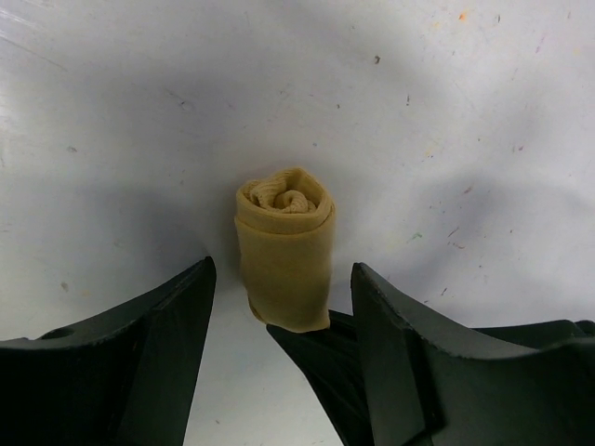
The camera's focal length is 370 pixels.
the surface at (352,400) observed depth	164 millimetres.
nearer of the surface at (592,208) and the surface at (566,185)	The surface at (566,185).
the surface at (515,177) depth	222 millimetres.
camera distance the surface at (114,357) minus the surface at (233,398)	-133 millimetres.
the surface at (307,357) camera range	170 millimetres.
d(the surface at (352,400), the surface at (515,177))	165 millimetres.
